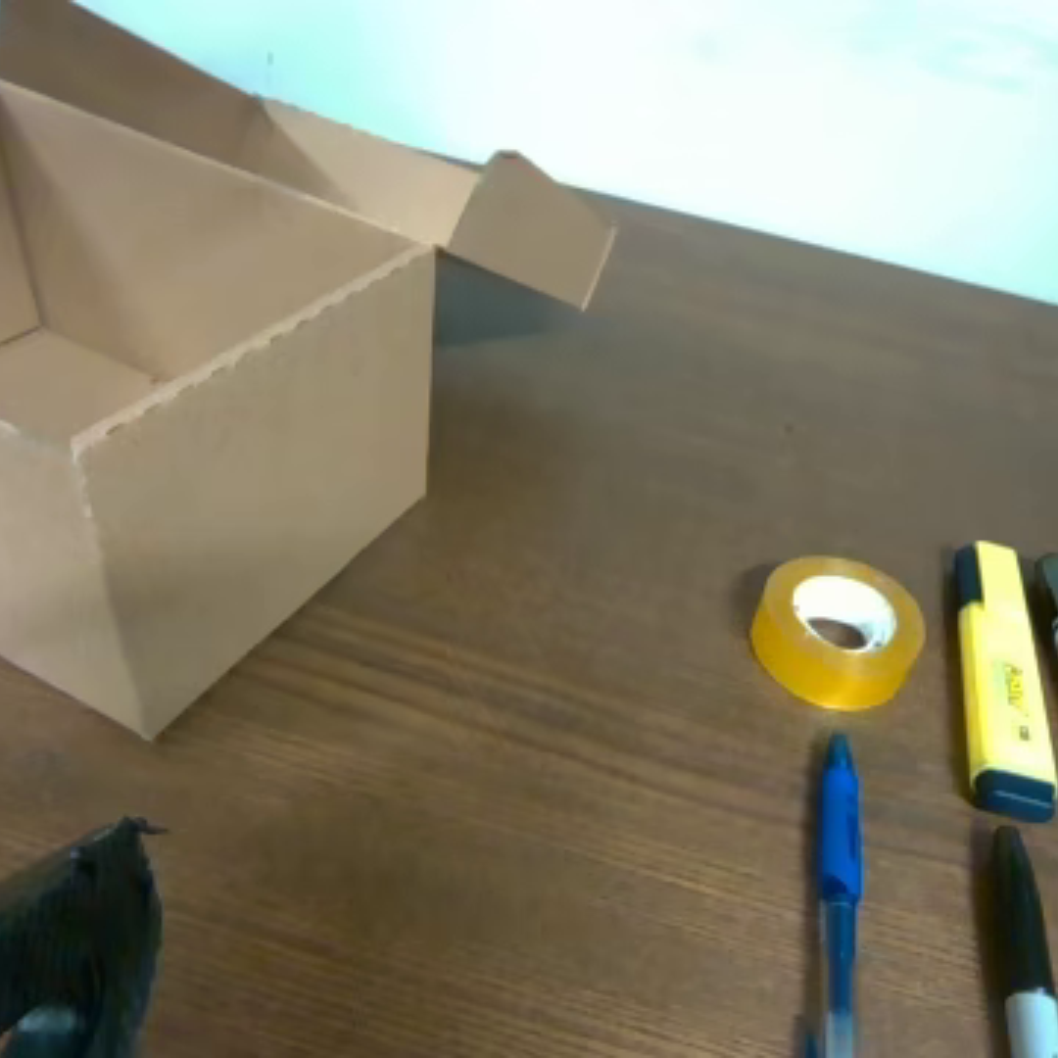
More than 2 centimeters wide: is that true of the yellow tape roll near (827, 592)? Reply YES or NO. YES
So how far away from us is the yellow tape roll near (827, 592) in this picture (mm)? 333 millimeters
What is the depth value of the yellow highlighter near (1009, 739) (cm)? 29.6 centimeters
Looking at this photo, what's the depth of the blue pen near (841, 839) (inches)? 10.4 inches
